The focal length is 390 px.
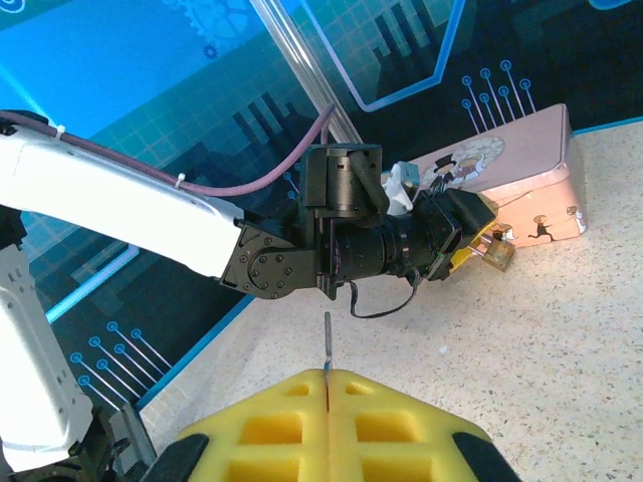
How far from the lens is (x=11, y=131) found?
26.9 centimetres

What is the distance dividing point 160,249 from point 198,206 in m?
0.046

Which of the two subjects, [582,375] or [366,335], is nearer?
[582,375]

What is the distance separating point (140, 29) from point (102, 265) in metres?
0.440

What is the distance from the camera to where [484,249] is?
45.0 cm

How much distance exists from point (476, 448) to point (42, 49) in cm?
83.3

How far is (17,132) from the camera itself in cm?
27.3

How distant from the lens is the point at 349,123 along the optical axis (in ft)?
3.116

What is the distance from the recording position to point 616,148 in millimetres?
500

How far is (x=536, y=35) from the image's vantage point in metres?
0.574

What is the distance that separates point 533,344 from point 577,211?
15.8 centimetres

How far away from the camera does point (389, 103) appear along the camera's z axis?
83.8 centimetres

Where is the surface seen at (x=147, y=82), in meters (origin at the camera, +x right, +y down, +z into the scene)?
(-0.328, -0.303, 0.729)

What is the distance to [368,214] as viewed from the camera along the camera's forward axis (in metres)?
0.331

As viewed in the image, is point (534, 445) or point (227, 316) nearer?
point (534, 445)

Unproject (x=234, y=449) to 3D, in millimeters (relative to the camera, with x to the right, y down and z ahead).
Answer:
(-14, 31, 60)

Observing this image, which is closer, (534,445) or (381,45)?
(534,445)
